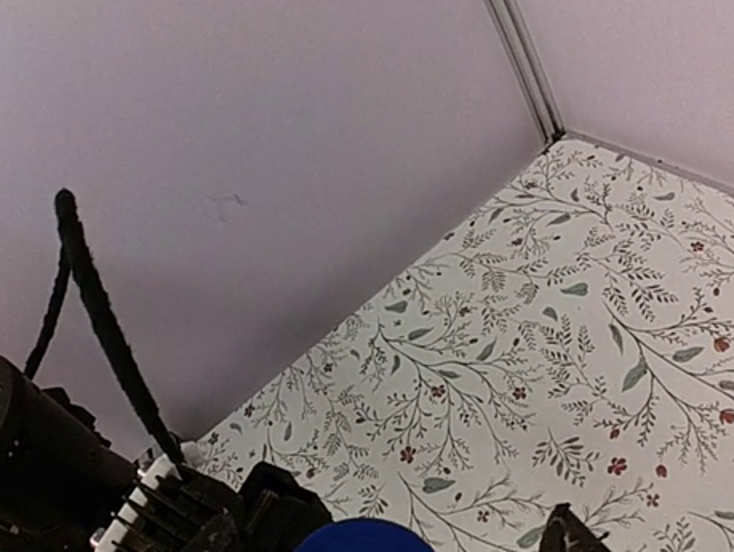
- nearest pick (the spot at [75, 368], the spot at [702, 258]): The spot at [702, 258].
- closest to lens, the spot at [125, 192] or the spot at [523, 108]: The spot at [125, 192].
- the spot at [560, 66] observed depth: 683 millimeters.
